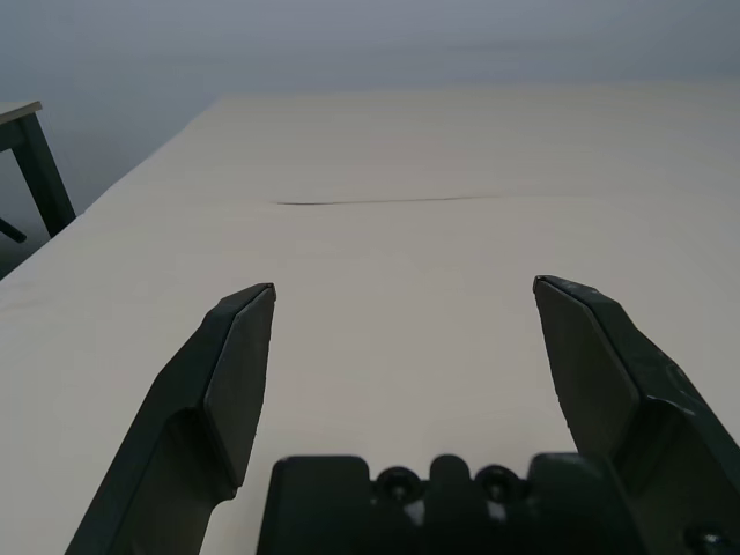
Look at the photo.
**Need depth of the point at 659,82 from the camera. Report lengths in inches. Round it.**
The camera is 32 in from the point at 659,82.

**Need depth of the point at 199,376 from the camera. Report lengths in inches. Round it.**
The camera is 3 in from the point at 199,376.

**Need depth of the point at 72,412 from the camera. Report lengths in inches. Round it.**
The camera is 8 in from the point at 72,412.

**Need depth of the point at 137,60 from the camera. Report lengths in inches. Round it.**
The camera is 35 in from the point at 137,60.

